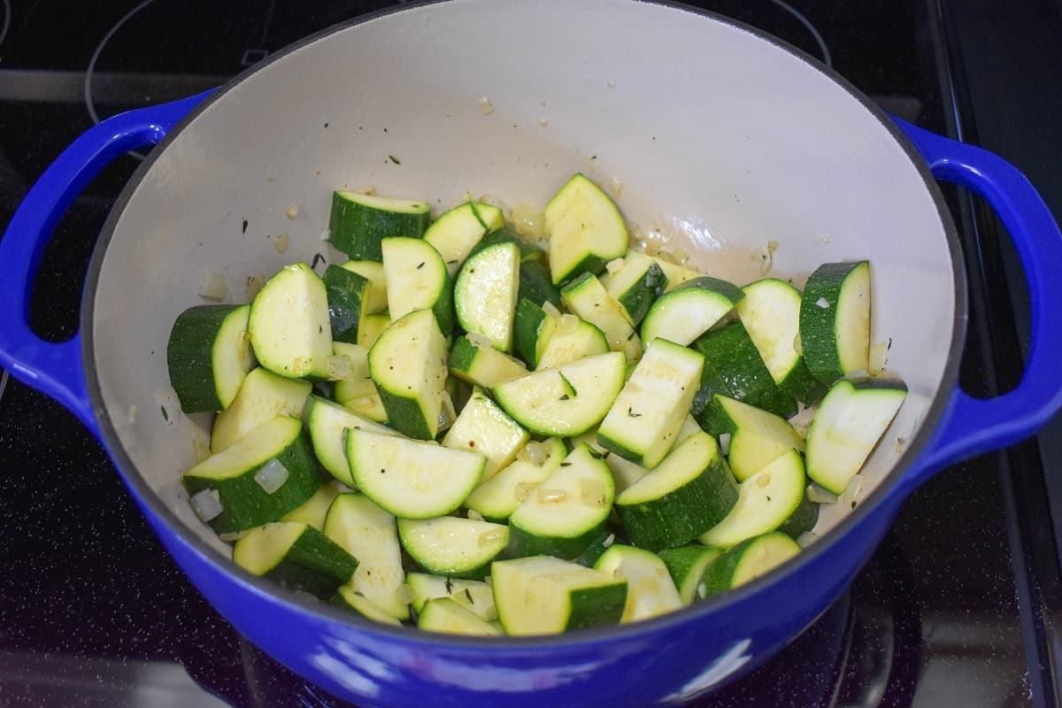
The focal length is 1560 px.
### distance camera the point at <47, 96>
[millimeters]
620 mm

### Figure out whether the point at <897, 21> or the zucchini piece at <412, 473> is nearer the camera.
the zucchini piece at <412, 473>

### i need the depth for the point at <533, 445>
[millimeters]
506 mm

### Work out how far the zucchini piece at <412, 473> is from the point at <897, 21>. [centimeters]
29.8 cm

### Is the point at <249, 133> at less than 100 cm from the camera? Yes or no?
yes

